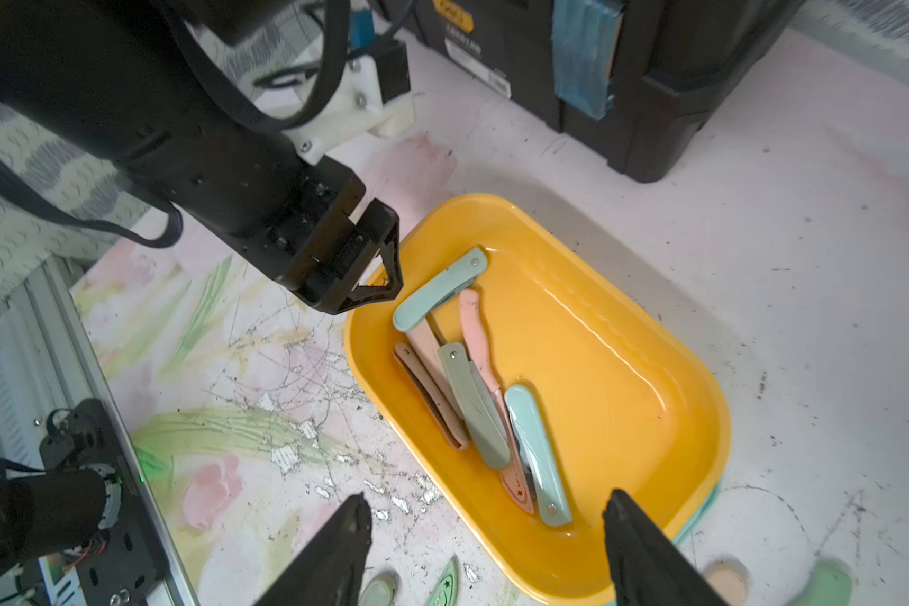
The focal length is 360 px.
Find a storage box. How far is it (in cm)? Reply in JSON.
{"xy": [610, 352], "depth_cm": 28.0}
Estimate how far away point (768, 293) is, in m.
0.270
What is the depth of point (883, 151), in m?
0.276
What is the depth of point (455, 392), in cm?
27.9
